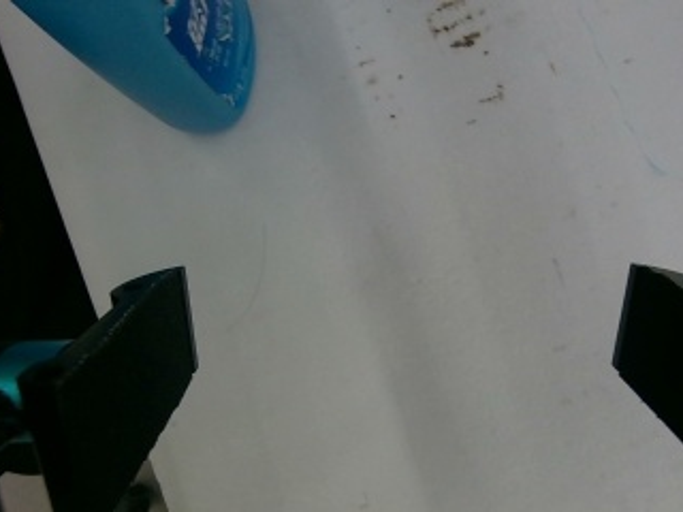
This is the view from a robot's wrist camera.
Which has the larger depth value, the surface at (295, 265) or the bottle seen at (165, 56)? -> The surface at (295, 265).
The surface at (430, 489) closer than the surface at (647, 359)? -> No.
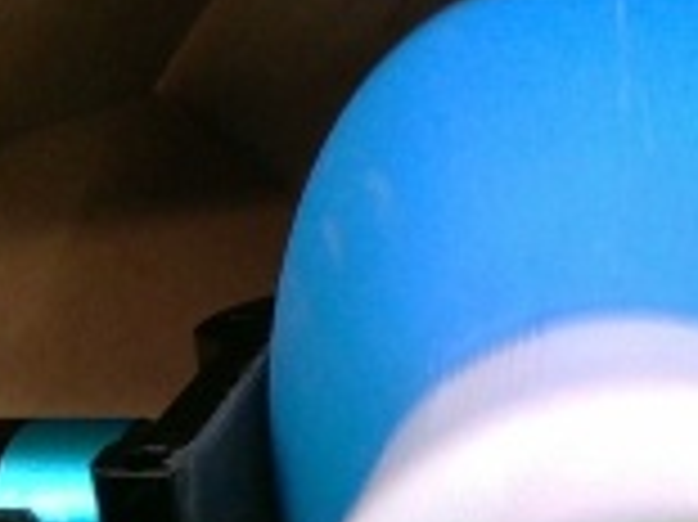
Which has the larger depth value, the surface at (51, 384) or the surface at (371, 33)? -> The surface at (371, 33).
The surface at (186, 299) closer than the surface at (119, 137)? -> Yes.
